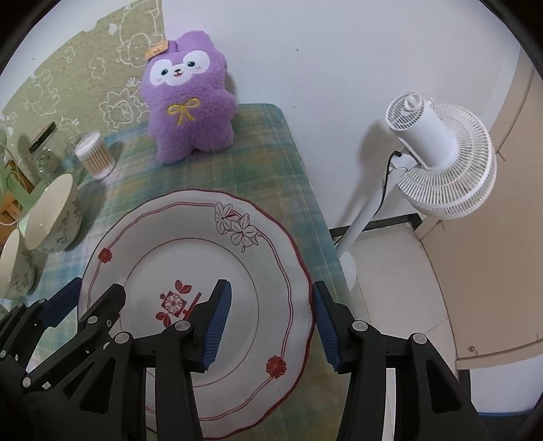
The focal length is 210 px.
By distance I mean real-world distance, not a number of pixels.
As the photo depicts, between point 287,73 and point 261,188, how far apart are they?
0.269m

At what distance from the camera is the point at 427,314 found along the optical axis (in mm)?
796

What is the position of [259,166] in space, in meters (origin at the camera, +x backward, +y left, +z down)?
(-0.264, 0.014, -0.086)

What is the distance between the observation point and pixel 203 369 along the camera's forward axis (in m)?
0.064

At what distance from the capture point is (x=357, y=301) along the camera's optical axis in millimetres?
867

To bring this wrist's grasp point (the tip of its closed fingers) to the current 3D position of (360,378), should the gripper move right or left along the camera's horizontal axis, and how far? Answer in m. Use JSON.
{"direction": "right", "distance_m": 0.028}

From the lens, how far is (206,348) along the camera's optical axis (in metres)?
0.070

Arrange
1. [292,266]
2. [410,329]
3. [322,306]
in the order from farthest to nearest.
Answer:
[410,329] → [292,266] → [322,306]

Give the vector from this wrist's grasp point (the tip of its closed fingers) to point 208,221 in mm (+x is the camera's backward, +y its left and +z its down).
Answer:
(-26, 48, -45)

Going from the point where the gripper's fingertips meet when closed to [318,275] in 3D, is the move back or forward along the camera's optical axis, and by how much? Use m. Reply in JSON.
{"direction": "forward", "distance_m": 0.063}

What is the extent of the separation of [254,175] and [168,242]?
0.466 feet

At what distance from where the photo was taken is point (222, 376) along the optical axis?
0.371 ft

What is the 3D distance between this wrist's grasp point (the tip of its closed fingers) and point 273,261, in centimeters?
1.8

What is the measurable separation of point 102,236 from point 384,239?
1.164 meters

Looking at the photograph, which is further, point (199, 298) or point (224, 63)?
point (224, 63)

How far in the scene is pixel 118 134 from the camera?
32.4 cm

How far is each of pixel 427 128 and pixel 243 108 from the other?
341 mm

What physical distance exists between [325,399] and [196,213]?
7.54 inches

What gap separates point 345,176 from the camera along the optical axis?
0.625m

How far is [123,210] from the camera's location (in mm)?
235

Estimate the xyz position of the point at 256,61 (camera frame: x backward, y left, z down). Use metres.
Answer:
(-0.288, 0.024, -0.313)

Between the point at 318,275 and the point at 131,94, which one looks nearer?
the point at 318,275

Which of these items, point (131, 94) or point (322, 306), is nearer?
point (322, 306)

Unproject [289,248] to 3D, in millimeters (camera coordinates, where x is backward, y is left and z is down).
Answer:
(-130, -12, 10)

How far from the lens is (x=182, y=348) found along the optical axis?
0.066 meters

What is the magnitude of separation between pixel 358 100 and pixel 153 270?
51.1 cm

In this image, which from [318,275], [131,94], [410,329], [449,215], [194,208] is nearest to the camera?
[194,208]
